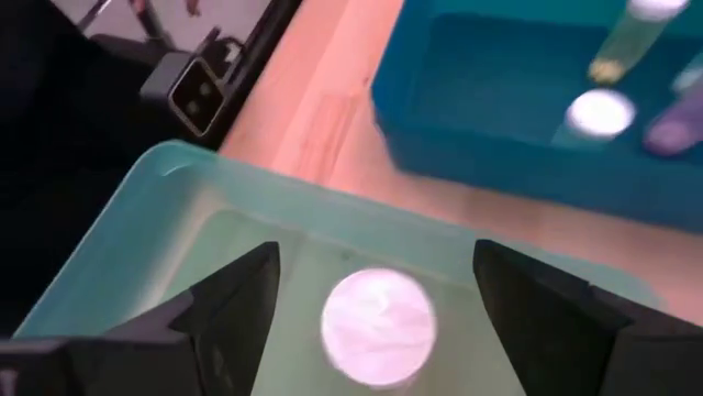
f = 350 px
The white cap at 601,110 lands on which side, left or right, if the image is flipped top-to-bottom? right
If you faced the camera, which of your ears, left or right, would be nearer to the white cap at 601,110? left
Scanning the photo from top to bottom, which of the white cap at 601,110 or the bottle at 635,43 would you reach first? the bottle
